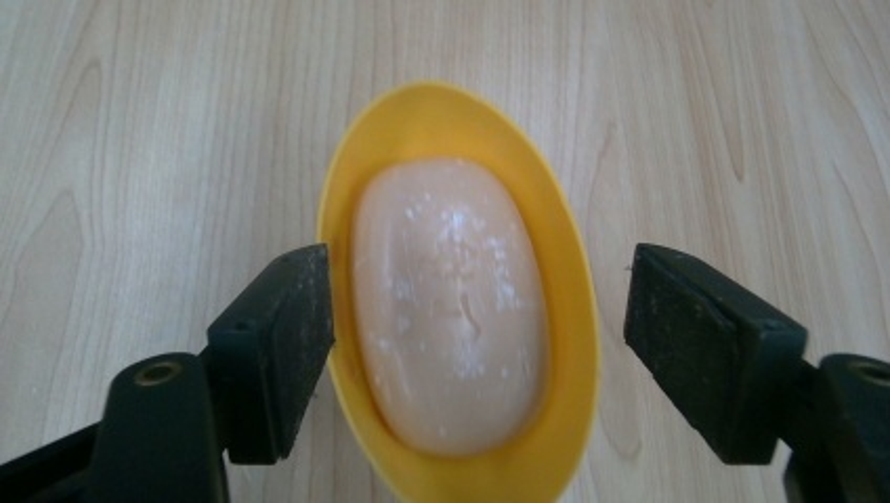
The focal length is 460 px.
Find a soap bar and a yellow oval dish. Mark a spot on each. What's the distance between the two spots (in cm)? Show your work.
Soap bar: pixel (446, 277), depth ≈ 12.8 cm
Yellow oval dish: pixel (427, 120), depth ≈ 14.4 cm
Gap in the image plane ≈ 4.9 cm
Depth gap = 14.4 − 12.8 = 1.6 cm
Distance = √(gap in the image plane² + depth gap²) = √(4.9² + 1.6²) = 5.2 cm
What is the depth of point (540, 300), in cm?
13.3
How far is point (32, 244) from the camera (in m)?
0.174
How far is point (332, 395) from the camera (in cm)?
16.8
